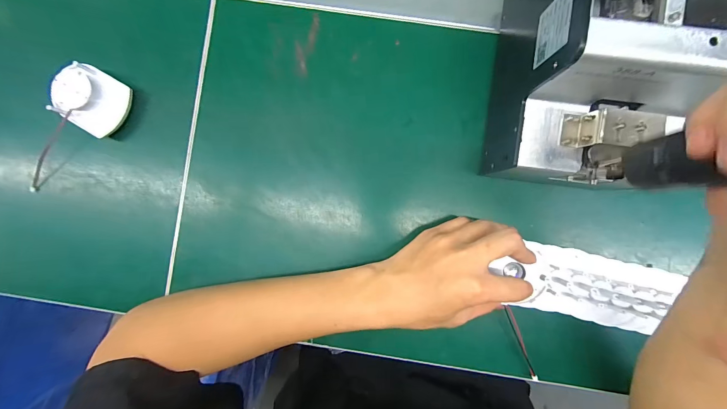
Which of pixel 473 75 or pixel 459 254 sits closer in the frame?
pixel 459 254

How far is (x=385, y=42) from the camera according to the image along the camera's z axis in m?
0.33

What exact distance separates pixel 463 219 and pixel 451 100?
4.89 inches

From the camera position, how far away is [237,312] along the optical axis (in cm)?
27.8

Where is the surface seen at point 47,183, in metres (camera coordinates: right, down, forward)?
(-0.344, -0.023, 0.336)

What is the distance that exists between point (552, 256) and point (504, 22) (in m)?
0.24

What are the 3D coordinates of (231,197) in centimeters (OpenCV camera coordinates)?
(-13.9, -0.7, 32.6)

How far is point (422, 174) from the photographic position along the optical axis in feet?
1.07

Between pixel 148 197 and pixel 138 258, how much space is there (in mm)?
67

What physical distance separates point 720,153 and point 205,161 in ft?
1.24

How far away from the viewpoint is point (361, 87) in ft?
1.07

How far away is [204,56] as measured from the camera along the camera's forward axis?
33.1 cm

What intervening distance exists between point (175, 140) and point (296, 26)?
17.5 cm

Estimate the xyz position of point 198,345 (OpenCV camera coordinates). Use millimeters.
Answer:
(-140, 119, 261)

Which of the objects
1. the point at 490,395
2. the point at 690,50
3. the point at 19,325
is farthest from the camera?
the point at 19,325

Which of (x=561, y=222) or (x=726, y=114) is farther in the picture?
(x=561, y=222)

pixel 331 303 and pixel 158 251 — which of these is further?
pixel 158 251

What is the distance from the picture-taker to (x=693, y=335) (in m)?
0.20

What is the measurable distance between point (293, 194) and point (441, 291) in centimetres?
17.5

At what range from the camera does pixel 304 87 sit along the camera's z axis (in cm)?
32.7

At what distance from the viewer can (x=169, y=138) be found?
326 mm

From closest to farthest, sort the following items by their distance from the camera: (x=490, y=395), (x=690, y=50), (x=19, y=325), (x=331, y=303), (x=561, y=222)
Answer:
(x=690, y=50), (x=331, y=303), (x=561, y=222), (x=490, y=395), (x=19, y=325)

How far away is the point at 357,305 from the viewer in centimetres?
26.3
